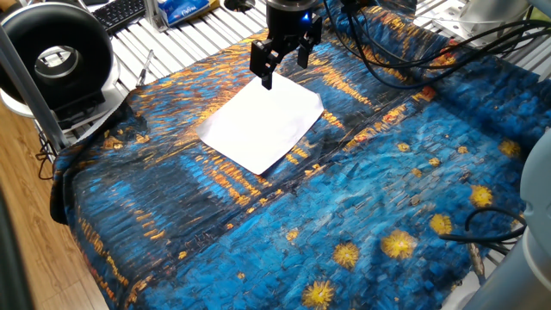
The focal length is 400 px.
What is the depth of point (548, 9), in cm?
35.0
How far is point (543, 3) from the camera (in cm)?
35.1
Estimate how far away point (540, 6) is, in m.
0.36
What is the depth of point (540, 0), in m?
0.35
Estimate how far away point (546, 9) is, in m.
0.35
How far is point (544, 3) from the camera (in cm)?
35.0
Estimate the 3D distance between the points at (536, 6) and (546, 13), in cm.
1.1
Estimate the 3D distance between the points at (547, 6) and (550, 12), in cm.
0.7
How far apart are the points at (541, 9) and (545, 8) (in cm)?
1.0
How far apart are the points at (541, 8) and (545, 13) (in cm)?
0.6
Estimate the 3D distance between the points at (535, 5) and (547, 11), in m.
0.01
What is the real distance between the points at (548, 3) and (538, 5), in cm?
1.4
